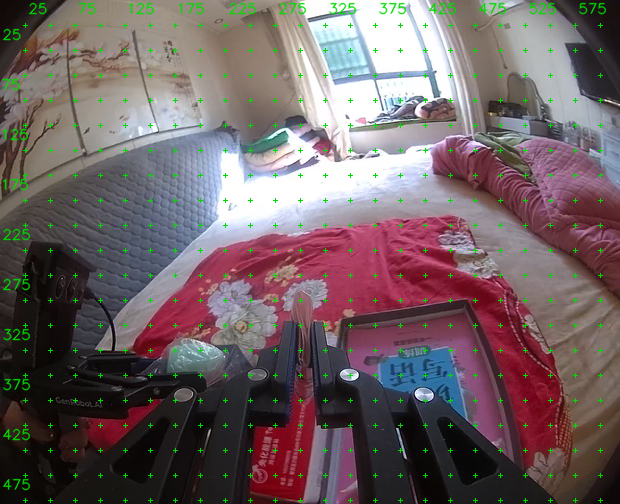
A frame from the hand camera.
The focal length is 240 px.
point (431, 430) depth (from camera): 1.9 inches.
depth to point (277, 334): 17.2 inches.
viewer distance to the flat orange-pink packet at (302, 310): 5.0 inches.
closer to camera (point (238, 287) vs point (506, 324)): Point (506, 324).
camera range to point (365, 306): 17.4 inches.
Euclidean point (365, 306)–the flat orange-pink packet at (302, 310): 13.4 inches.
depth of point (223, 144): 63.1 inches.
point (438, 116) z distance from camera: 84.6 inches.
